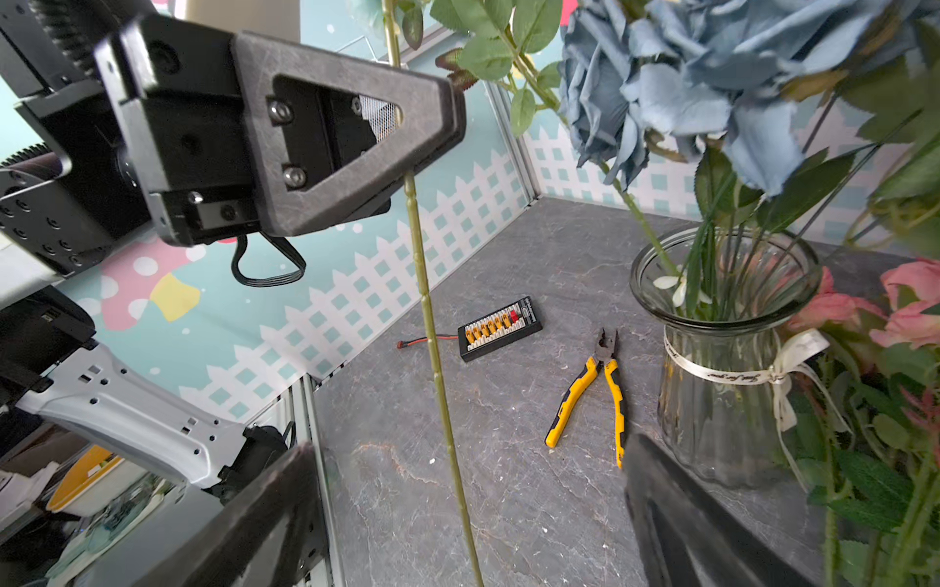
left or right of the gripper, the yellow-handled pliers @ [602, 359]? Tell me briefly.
Confirmed: right.
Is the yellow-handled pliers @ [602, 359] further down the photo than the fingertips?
No.
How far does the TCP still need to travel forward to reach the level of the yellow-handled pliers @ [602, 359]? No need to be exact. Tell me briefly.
Roughly 11 inches ahead of the tips.
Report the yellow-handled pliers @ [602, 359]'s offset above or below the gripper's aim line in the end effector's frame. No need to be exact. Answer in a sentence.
Go 7 inches down.
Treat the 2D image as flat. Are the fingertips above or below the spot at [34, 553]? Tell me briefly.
The fingertips appear above the spot at [34, 553] in the 2D image.
